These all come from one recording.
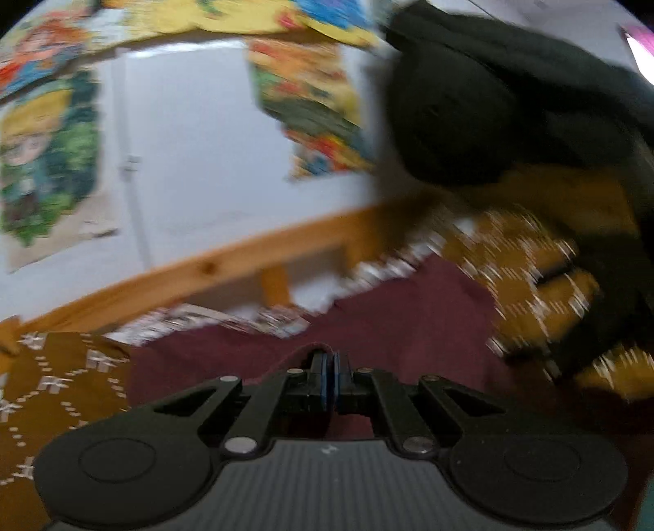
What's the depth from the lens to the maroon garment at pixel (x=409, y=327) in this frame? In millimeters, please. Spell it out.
Three hundred sixty-one millimetres
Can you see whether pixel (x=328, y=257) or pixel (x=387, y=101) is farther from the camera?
Pixel (x=328, y=257)
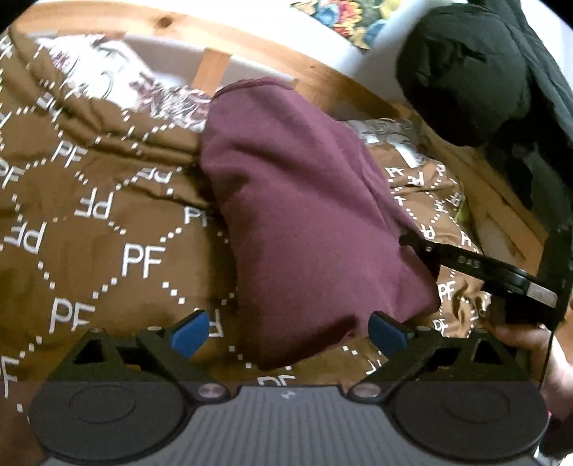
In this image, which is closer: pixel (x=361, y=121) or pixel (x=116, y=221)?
Pixel (x=116, y=221)
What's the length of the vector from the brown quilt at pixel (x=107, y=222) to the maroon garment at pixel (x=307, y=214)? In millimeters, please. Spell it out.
One hundred fifty-four millimetres
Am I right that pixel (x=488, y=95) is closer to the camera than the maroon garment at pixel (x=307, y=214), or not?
Nope
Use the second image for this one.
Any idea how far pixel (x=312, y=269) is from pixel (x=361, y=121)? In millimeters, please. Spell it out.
Four hundred thirty-four millimetres
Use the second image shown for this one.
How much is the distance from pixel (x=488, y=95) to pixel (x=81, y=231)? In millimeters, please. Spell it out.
Five hundred eighteen millimetres
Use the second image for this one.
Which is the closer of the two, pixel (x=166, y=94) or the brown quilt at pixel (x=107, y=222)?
The brown quilt at pixel (x=107, y=222)
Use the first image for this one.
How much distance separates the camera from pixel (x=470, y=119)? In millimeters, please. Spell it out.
Three hundred eighty millimetres
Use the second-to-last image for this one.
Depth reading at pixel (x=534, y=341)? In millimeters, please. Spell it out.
Three hundred fourteen millimetres
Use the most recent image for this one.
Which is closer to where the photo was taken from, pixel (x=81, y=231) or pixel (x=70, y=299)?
Pixel (x=70, y=299)
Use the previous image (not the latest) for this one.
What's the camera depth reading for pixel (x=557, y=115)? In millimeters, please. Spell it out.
Three hundred fifty-one millimetres
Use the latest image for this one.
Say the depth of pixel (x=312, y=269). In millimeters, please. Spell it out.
One hundred fifty-five millimetres
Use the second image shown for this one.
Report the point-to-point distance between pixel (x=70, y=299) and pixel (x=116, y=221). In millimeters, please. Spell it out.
Seventy-four millimetres
